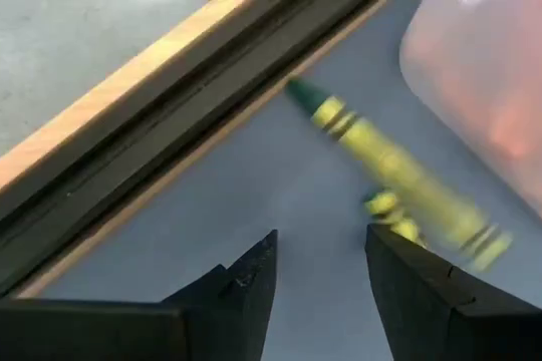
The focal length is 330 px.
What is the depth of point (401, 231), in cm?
11.0
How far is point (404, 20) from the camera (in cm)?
11.8
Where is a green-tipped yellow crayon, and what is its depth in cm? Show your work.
Position in the image: (453, 215)
Edges: (296, 78), (497, 257)
Size in the image = sqrt((497 - 296)**2 + (257 - 78)**2) = 269 px
Real size ~ 9.5 cm
Depth = focal length * real size / size in the image = 330 * 9.5 / 269 = 11.7 cm
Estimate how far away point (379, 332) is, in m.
0.108
